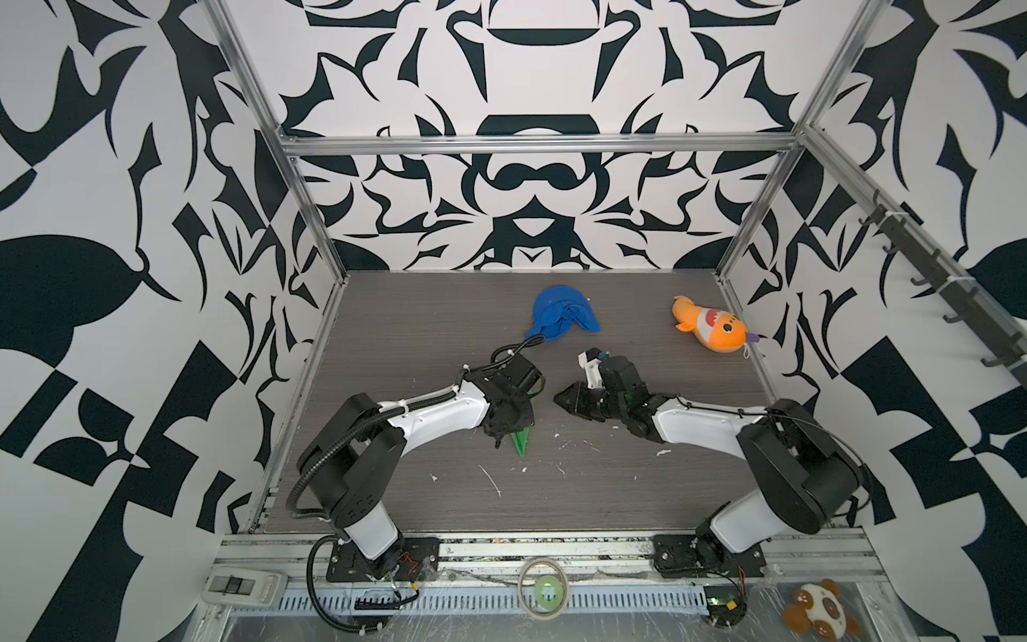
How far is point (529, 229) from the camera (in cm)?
117.7
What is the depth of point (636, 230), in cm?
118.4
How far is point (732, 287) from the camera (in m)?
1.276
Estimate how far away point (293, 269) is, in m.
1.052
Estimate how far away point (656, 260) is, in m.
1.274
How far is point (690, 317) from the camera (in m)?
1.089
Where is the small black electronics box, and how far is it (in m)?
(727, 605), 0.718 m
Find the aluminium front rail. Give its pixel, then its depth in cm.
(245, 560), 76.4 cm
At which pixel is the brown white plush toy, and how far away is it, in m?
(818, 609), 0.679 m
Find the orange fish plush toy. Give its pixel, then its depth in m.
(721, 330), 0.998 m
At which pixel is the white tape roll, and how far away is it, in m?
(520, 596), 0.703 m
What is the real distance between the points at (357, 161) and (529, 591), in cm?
101.1
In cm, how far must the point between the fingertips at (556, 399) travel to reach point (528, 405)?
11.7
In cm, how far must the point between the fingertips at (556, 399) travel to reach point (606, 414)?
15.2
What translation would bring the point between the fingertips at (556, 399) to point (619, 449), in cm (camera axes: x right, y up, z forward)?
13.7, -10.5, -1.9
